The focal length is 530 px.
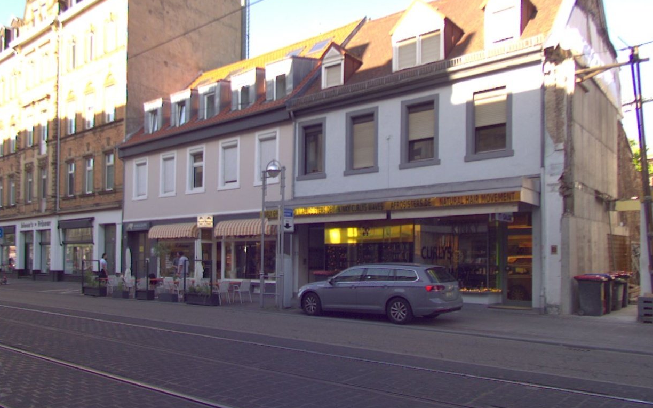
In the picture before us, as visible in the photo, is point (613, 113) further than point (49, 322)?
Yes

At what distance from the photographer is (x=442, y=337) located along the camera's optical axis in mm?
11392

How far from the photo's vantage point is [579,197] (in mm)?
15873

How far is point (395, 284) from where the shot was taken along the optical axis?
13.3 metres

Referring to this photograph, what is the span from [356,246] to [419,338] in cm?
826

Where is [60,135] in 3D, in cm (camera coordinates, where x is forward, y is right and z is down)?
(3344, -1719, -429)

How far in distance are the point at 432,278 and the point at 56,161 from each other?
28635mm

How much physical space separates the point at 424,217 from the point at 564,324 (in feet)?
14.9

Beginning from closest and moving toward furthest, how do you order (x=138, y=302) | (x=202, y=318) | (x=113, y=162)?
(x=202, y=318) → (x=138, y=302) → (x=113, y=162)

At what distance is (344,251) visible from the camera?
19.7 metres

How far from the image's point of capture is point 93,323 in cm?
1150

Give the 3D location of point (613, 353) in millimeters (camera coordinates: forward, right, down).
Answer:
(9797, 5112, 2617)

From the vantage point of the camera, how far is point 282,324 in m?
13.1

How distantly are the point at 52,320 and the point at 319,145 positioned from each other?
13.0 m

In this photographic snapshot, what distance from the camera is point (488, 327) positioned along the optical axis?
13.1 metres

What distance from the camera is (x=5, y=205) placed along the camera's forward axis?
3811 cm

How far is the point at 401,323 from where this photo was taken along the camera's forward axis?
13033 mm

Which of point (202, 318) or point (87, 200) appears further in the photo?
point (87, 200)

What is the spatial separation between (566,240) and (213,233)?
15493mm

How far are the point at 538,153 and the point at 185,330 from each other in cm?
1093

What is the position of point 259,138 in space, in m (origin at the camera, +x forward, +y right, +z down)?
(22.45, -2.85, -2.66)

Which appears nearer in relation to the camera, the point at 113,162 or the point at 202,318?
the point at 202,318

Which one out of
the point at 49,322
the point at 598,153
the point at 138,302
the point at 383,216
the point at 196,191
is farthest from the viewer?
the point at 196,191
